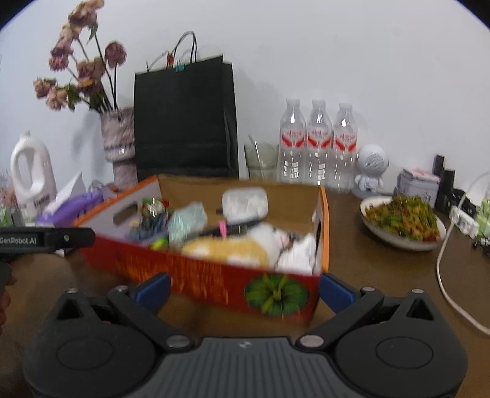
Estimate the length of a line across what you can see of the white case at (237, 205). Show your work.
Actual size ≈ 6.4 cm
Edge pixels: (221, 207), (268, 203)
Size in the image = √((268 − 221)² + (207 − 203)²) = 47 px
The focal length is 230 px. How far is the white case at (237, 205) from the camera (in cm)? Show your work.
Depth = focal length × actual size / size in the image = 230 × 6.4 / 47 = 31.3 cm
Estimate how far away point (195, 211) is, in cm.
32.0
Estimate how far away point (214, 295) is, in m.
0.215
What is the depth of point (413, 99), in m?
0.406
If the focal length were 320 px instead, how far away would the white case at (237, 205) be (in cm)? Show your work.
Depth = focal length × actual size / size in the image = 320 × 6.4 / 47 = 43.6 cm
